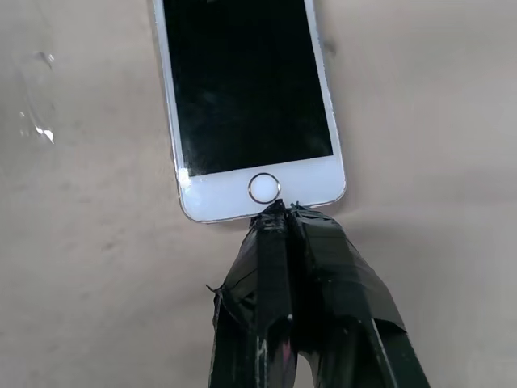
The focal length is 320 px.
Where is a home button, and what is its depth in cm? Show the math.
Location: (263, 187)
Edges: (253, 200), (274, 178)
Size in pixels = sqrt((274 - 253)^2 + (200 - 178)^2) = 30 px
Physical size: about 1.1 cm
Distance from the camera = focal length * physical size / size in pixels = 320 * 1.1 / 30 = 11.7 cm
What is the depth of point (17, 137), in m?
0.12
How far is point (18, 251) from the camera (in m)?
0.12
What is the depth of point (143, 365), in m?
0.12
